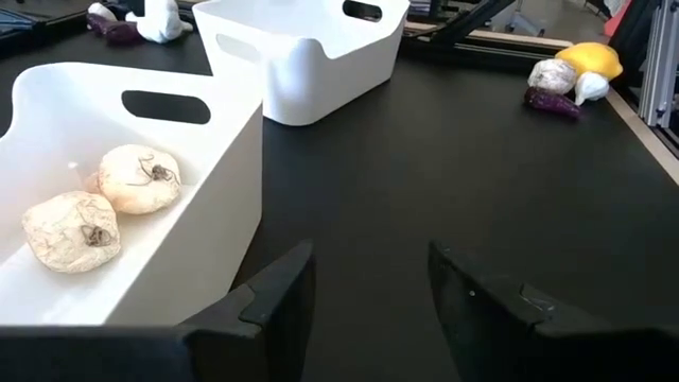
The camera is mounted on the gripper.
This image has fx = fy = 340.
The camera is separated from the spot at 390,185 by 10 inches.
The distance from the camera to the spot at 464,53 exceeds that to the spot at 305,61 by 7 inches.
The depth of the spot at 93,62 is 16 inches.
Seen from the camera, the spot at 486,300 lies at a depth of 3 inches.
